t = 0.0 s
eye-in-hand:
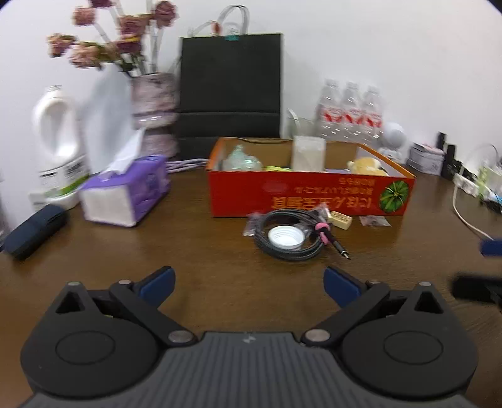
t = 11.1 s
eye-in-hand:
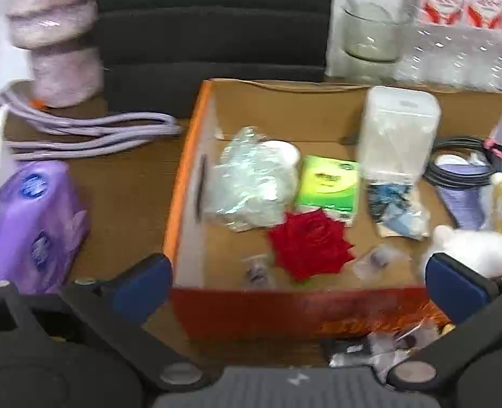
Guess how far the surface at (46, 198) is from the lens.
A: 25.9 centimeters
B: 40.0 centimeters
A

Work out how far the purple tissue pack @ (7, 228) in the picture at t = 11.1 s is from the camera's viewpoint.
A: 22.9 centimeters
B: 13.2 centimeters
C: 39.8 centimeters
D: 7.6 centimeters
A

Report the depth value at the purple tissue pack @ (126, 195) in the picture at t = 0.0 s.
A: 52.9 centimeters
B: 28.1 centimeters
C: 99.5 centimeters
B

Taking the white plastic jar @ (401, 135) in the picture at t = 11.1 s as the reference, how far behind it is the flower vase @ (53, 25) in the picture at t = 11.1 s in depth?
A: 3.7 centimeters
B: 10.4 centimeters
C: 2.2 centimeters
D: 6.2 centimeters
D

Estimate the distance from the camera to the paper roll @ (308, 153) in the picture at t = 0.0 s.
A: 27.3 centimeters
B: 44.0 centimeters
B

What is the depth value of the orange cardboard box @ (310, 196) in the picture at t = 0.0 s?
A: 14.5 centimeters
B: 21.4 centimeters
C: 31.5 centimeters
C

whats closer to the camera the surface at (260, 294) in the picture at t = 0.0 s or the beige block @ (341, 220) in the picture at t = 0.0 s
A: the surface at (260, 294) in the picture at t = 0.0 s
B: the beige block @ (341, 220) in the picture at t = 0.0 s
A

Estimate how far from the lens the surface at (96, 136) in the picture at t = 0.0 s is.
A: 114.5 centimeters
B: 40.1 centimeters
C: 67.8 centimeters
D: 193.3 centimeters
C

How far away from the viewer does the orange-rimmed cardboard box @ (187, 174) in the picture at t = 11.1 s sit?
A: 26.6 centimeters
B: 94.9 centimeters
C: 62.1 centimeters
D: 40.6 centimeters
A

